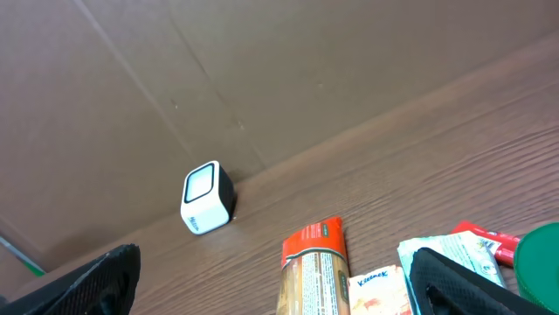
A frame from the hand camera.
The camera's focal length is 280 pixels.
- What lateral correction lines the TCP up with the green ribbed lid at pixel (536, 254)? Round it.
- Right 6 inches.
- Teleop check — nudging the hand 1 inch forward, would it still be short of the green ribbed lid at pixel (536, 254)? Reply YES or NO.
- YES.
